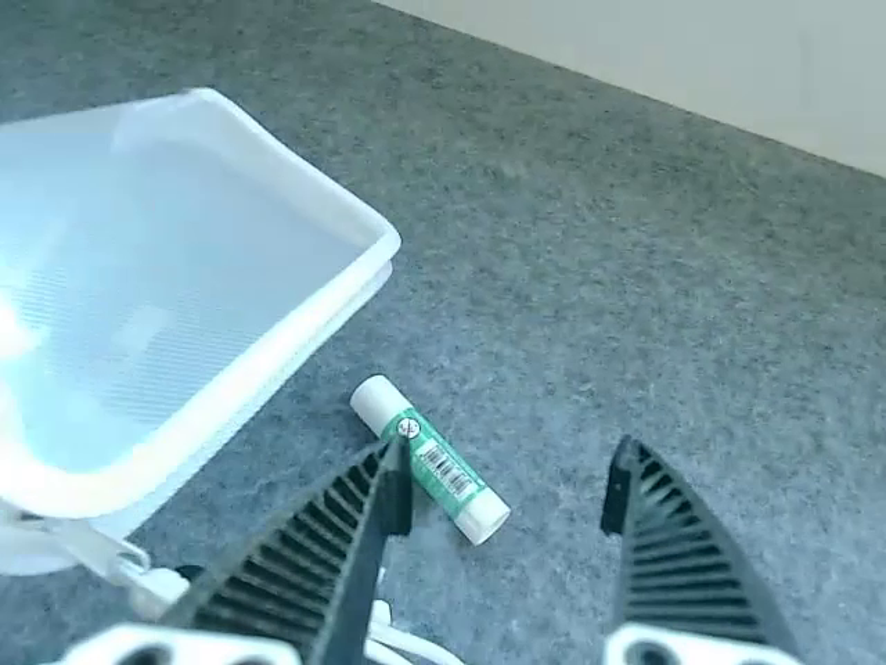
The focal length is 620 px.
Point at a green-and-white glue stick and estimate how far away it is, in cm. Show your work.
Location: (431, 470)
Endpoints: (359, 387), (496, 530)
Span in pixels = sqrt((496 - 359)^2 + (530 - 387)^2) = 198 px
Real span ≈ 8.3 cm
Depth = focal length * real span / span in pixels = 620 * 8.3 / 198 = 26.0 cm
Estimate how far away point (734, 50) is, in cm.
40.2
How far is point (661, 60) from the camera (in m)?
0.425
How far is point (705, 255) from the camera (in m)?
0.358
